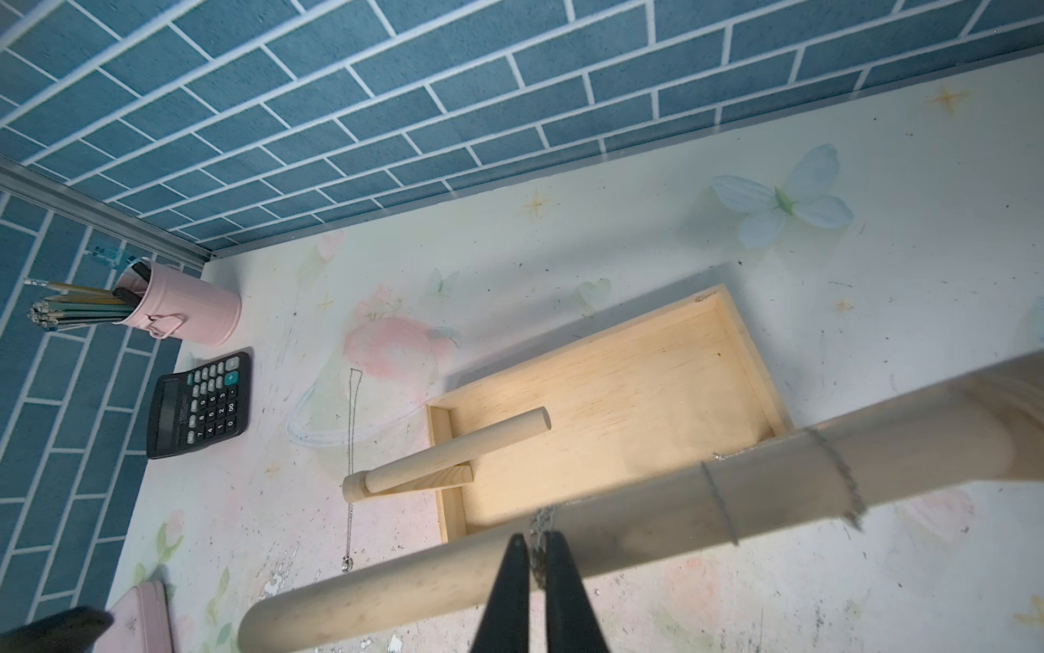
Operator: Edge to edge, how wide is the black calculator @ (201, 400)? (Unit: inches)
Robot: 6.2in
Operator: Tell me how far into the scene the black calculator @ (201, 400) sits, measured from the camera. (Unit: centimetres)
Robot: 53.9cm
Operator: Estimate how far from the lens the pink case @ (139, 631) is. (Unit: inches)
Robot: 17.7in
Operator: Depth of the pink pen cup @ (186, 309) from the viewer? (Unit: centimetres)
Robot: 53.1cm
